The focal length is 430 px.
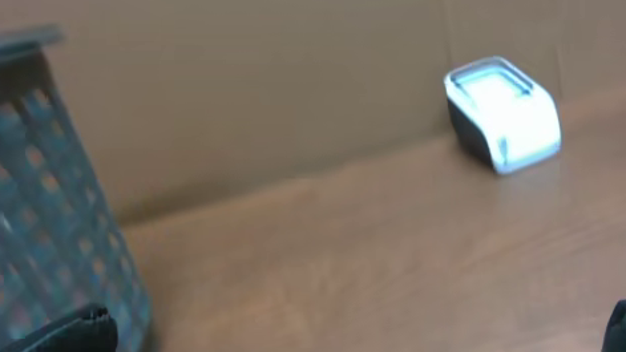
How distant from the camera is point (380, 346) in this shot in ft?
1.068

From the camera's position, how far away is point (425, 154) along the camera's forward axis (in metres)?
0.575

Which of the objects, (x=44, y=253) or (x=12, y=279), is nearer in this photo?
(x=12, y=279)

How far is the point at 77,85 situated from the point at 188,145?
0.168 m

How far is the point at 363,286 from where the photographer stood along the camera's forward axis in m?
0.391

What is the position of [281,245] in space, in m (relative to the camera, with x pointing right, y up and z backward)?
(-0.035, -0.079, -0.500)

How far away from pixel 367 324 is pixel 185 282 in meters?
0.238

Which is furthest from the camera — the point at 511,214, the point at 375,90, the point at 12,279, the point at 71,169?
the point at 375,90

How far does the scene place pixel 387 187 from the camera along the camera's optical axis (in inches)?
21.00

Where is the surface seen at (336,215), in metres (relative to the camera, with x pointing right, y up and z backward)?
(0.030, -0.048, -0.516)

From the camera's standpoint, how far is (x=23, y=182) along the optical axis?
10.68 inches

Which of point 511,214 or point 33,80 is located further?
point 511,214

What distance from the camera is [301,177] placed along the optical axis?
649mm

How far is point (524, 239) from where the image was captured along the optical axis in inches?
14.60

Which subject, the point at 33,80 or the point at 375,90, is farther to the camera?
the point at 375,90

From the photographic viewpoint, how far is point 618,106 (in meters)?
0.517

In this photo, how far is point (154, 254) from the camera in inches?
22.83

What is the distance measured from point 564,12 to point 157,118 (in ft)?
1.904

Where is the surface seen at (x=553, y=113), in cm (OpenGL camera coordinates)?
(26.9, 7.0, -46.2)

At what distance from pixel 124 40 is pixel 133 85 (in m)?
0.062

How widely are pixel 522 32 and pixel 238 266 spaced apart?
0.472m

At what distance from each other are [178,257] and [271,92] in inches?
9.95

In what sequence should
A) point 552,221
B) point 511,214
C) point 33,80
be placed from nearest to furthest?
1. point 33,80
2. point 552,221
3. point 511,214
